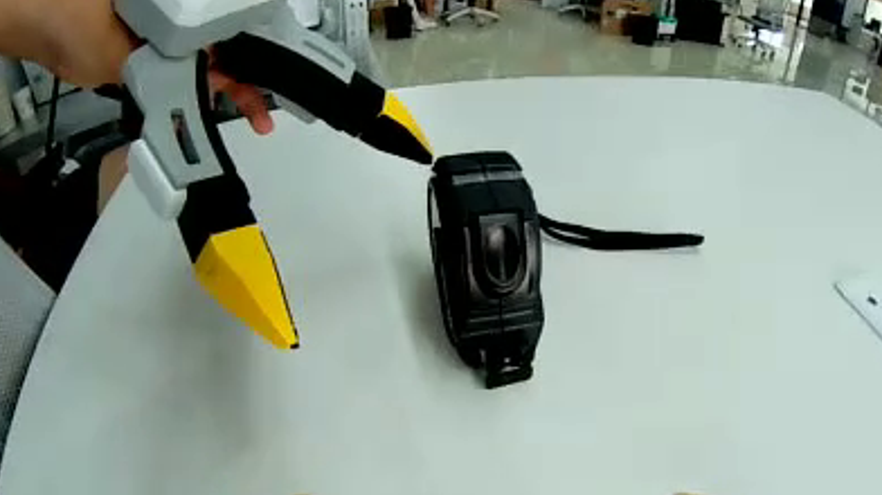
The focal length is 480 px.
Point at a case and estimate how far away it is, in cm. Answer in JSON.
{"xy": [489, 266], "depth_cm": 20.2}
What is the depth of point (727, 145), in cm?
46.5
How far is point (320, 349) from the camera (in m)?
0.236
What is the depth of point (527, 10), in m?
4.632
